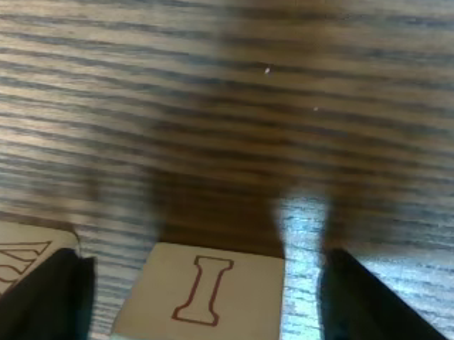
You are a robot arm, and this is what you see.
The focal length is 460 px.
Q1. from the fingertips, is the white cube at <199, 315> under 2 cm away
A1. Yes

